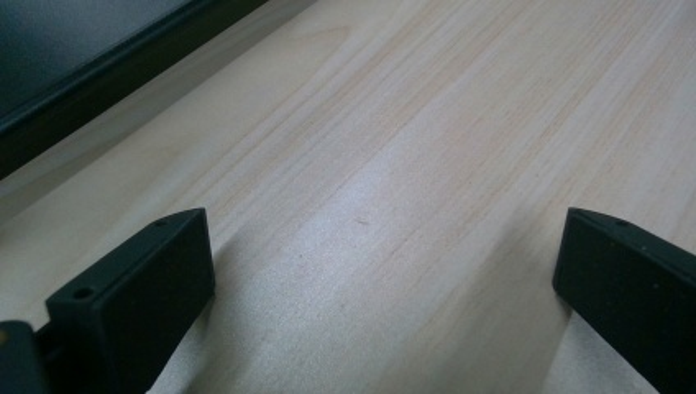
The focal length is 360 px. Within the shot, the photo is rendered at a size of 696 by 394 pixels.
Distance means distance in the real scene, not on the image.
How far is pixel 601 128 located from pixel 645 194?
0.100ft

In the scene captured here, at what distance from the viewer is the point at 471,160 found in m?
0.134

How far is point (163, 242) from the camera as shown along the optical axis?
2.89 inches

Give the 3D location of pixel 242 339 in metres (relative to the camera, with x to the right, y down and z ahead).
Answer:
(-0.030, 0.041, 0.102)

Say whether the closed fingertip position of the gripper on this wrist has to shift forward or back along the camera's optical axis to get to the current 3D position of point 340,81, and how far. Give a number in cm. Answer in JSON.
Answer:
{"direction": "forward", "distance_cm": 4.2}

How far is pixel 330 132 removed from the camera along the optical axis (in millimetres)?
142

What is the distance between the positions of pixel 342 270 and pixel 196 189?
0.062m

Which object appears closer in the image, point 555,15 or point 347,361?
point 347,361

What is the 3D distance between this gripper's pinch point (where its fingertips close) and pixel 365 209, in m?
0.011

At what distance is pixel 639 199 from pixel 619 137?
28 millimetres

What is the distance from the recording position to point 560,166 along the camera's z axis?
134mm

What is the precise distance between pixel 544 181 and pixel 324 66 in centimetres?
10.3

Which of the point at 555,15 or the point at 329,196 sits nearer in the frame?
the point at 329,196

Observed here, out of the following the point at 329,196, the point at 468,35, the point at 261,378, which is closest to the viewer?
the point at 261,378

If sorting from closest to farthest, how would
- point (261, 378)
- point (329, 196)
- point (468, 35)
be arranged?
point (261, 378) < point (329, 196) < point (468, 35)

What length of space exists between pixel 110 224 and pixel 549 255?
0.148 m

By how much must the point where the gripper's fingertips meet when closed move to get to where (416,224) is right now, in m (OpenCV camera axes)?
(0.013, 0.002, 0.007)

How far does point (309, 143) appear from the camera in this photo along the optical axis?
0.457 ft

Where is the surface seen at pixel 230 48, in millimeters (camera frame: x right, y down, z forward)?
(-54, -68, 162)

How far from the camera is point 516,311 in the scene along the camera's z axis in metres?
0.106

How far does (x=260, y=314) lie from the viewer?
0.106 meters

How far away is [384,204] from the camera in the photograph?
124 mm

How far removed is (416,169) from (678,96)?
0.120m

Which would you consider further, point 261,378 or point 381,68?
point 381,68

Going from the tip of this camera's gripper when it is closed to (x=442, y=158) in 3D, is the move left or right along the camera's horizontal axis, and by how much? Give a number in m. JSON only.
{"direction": "right", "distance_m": 0.026}

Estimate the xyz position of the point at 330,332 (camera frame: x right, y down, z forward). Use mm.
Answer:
(-5, 40, 105)

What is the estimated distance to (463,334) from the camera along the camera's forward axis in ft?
0.338
